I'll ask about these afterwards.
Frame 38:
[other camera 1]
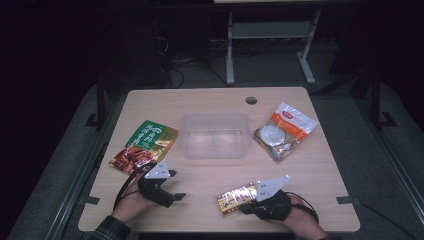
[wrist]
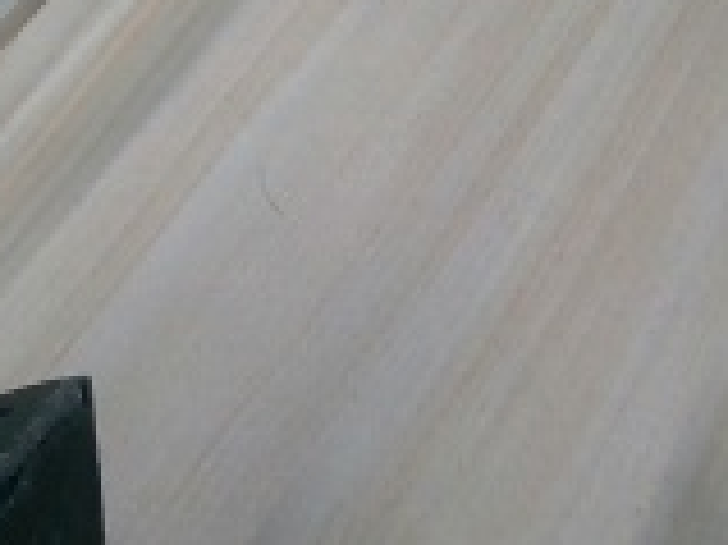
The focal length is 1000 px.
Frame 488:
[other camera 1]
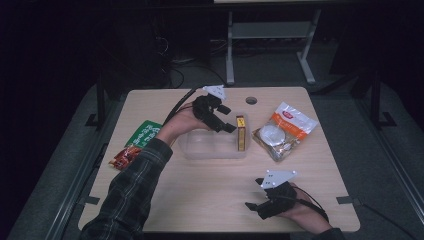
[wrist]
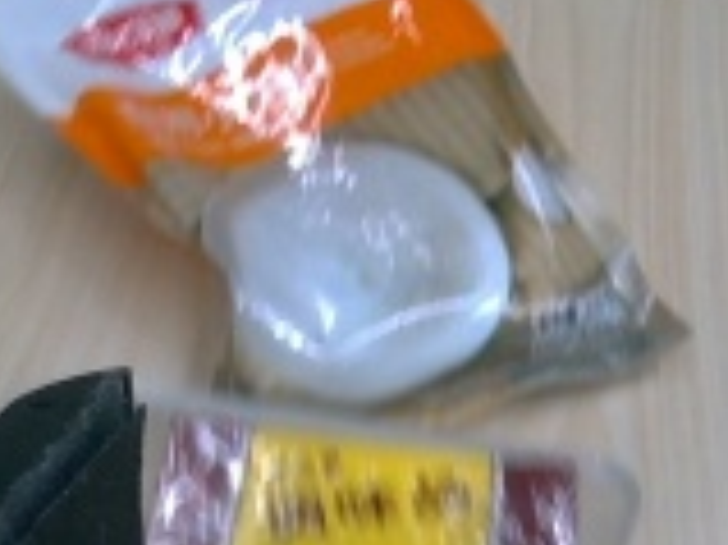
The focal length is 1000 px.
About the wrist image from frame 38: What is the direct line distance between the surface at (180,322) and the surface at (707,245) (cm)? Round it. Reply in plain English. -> ~8 cm
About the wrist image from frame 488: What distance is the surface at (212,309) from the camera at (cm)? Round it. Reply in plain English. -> Roughly 31 cm.
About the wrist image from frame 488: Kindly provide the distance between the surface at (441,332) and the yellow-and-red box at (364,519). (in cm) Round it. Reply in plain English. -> Just about 14 cm.
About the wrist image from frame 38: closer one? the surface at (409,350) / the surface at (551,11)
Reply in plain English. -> The surface at (409,350) is closer.
